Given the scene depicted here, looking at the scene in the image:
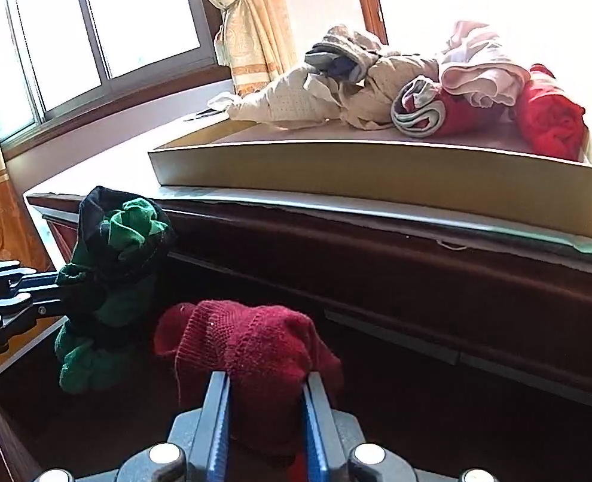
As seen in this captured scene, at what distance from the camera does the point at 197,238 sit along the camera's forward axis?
23.9 cm

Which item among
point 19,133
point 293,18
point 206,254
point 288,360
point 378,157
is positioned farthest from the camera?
point 19,133

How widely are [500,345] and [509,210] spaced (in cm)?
5.8

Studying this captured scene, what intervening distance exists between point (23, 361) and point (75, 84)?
5.840 ft

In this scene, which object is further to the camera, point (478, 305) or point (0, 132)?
point (0, 132)

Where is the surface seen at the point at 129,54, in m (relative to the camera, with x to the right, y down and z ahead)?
(-0.715, -0.869, 1.380)

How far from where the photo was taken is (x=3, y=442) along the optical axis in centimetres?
16.4

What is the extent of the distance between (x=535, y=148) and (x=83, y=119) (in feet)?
5.644

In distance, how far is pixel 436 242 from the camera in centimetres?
14.0

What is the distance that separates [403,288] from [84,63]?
1895 millimetres

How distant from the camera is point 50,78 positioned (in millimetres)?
1496

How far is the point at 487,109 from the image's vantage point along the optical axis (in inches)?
9.78

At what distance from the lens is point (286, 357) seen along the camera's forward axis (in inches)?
4.30

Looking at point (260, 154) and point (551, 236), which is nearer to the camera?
point (551, 236)

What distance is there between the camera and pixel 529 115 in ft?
0.668

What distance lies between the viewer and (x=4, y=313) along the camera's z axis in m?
0.150

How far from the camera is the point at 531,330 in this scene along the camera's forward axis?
12.4cm

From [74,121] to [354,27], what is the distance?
1.574m

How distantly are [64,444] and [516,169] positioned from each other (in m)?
0.364

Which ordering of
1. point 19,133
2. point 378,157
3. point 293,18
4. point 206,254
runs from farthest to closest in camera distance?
point 19,133, point 293,18, point 206,254, point 378,157

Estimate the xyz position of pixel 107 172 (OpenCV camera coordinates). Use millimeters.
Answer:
(-226, -90, 403)

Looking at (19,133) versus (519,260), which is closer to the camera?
(519,260)

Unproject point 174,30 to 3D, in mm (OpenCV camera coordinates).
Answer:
(-475, -894, 1292)
